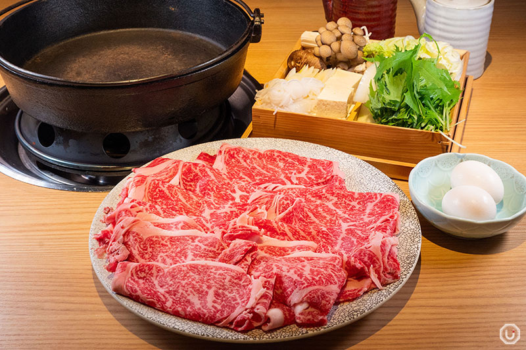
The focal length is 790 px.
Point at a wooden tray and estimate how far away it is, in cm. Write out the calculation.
Location: (366, 135)
Edge pixels: (248, 127), (461, 135)
Size in pixels = √((461 - 248)² + (135 - 127)²) = 213 px
Actual size ≈ 23.8 cm
Depth = focal length · actual size / size in pixels = 790 · 23.8 / 213 = 88.3 cm
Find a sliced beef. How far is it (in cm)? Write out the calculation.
Location: (197, 291)
Edge pixels: (113, 278), (269, 303)
Size in pixels = √((269 - 113)² + (303 - 278)²) = 158 px
Actual size ≈ 13.9 cm
Depth = focal length · actual size / size in pixels = 790 · 13.9 / 158 = 69.5 cm
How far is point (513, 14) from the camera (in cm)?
125.2
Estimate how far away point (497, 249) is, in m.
0.793
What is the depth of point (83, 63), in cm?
101.1
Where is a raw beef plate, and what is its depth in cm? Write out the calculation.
Location: (247, 238)
Edge pixels: (97, 236), (397, 241)
Size in pixels = √((397 - 97)² + (241 - 236)²) = 300 px
Actual size ≈ 28.0 cm
Depth = focal length · actual size / size in pixels = 790 · 28.0 / 300 = 73.7 cm
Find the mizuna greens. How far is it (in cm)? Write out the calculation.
Location: (412, 91)
Edge pixels: (369, 59), (450, 111)
Size in pixels = √((450 - 369)² + (111 - 59)²) = 96 px
Actual size ≈ 10.6 cm
Depth = focal length · actual size / size in pixels = 790 · 10.6 / 96 = 87.2 cm
